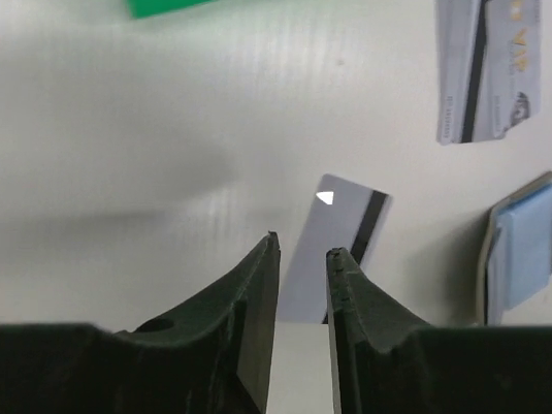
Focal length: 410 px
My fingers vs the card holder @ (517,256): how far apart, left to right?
That's 0.162 m to the right.

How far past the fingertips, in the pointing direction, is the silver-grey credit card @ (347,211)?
About 0.060 m along the axis.

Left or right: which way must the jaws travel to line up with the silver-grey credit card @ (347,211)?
Right, judging by the image.

